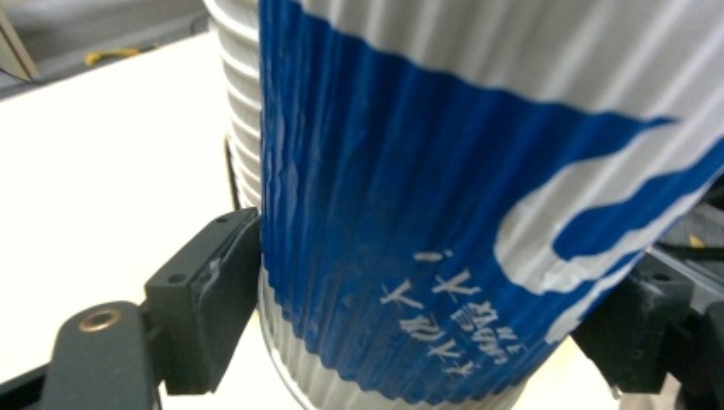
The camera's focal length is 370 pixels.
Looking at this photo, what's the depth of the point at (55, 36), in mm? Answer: 1477 mm
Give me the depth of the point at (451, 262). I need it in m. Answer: 0.052 m
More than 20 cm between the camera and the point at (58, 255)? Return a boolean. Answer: True
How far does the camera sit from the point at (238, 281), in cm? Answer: 8.2 cm
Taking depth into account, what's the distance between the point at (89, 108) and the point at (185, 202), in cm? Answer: 17.0 cm
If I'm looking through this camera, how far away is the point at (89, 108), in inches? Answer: 15.1 in
